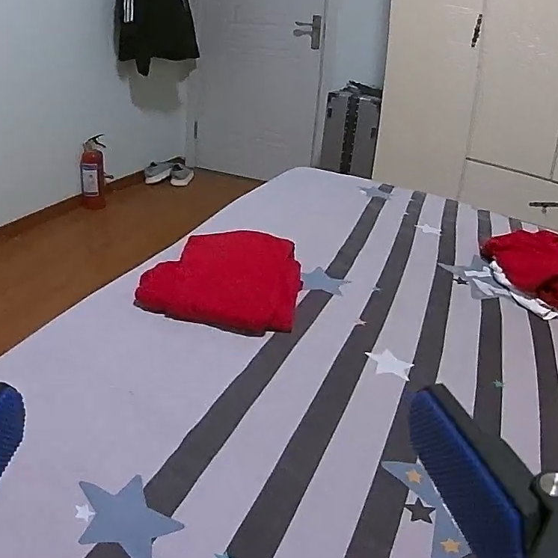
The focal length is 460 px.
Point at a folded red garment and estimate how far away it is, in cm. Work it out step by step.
Location: (223, 283)
Edge pixels: (159, 262), (299, 293)
Span in the image = √((299 − 159)² + (293 − 262)²) = 143 px
True span ≈ 23.4 cm
Depth = focal length × true span / span in the image = 460 × 23.4 / 143 = 75.3 cm
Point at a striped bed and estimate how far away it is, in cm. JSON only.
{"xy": [155, 402], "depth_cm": 52.4}
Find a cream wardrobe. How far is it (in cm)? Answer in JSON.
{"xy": [552, 36], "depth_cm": 133.9}
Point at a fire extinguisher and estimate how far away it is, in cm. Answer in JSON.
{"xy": [93, 174], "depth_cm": 224.8}
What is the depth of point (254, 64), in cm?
259.6
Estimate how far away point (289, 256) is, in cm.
81.5
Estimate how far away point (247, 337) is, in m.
0.65
